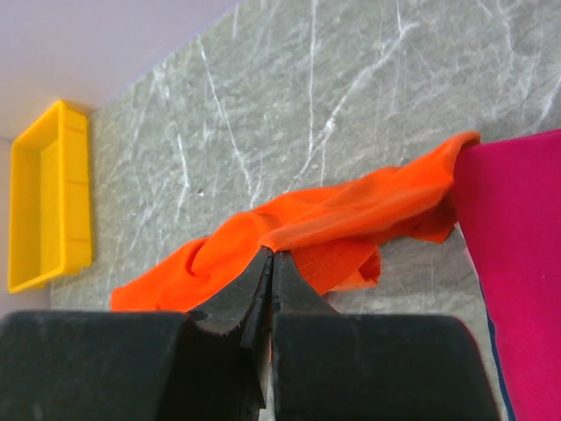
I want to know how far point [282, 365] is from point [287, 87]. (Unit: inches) Roughly 19.2 in
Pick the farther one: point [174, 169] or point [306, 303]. Point [174, 169]
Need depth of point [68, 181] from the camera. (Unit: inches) Roughly 27.1 in
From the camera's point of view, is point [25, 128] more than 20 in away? Yes
